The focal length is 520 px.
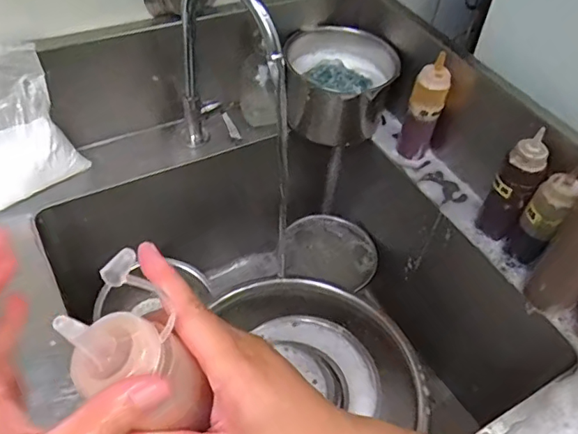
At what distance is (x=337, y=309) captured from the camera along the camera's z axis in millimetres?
834

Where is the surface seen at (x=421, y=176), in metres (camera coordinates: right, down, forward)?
(0.203, -0.061, 0.795)

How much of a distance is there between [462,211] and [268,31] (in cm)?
38.8

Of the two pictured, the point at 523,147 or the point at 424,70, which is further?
the point at 424,70

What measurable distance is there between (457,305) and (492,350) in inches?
3.22

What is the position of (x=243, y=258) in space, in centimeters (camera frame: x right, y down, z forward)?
(-9.0, 8.2, 102.8)

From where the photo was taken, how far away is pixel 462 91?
0.717 meters

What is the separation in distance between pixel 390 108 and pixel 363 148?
83 mm

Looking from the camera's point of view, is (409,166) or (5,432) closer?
(5,432)

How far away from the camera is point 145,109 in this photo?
0.797 meters

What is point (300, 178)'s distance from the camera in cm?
97.6

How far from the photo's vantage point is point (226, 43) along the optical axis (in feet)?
2.694

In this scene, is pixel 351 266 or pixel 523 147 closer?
pixel 523 147

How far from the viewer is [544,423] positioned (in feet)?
1.813

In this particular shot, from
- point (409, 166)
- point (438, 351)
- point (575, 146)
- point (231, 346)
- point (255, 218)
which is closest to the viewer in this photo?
point (231, 346)

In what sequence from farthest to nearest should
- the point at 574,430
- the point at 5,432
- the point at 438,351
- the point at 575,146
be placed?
the point at 438,351, the point at 575,146, the point at 574,430, the point at 5,432

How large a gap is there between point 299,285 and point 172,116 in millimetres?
336

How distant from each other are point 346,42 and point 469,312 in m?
0.470

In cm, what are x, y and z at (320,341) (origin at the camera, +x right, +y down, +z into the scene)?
(4.9, 19.4, 81.1)

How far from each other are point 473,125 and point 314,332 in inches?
15.37

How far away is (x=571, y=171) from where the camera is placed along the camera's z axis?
24.22 inches

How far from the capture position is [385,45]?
814 mm

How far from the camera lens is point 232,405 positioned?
0.248 meters
